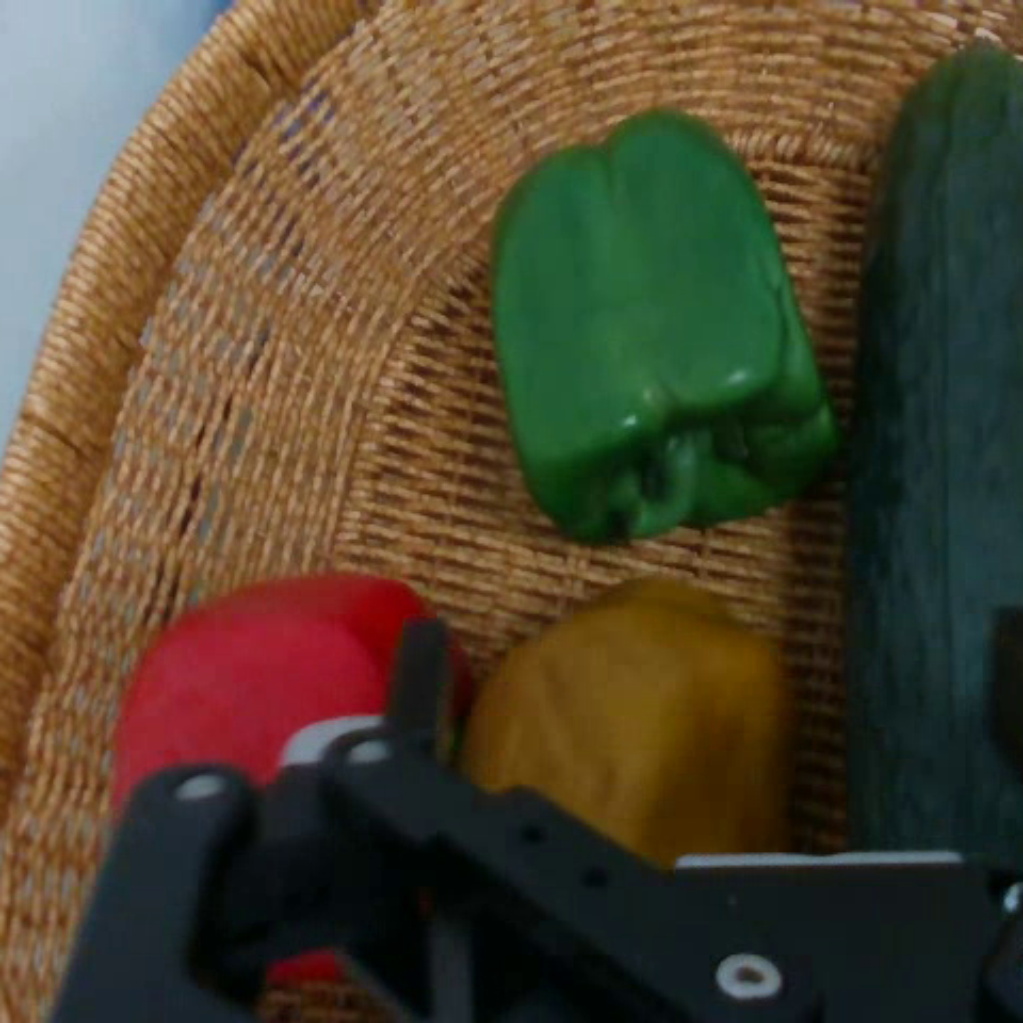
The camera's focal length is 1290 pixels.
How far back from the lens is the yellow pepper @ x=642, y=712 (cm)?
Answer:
23.1 centimetres
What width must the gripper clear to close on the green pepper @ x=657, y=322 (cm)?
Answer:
5.9 centimetres
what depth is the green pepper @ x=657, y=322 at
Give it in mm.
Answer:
248 millimetres
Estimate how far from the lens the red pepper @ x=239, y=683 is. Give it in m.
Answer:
0.237 metres
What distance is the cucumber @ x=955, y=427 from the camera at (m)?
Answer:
0.245 metres
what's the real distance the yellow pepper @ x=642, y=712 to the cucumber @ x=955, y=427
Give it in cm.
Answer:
8.1 centimetres
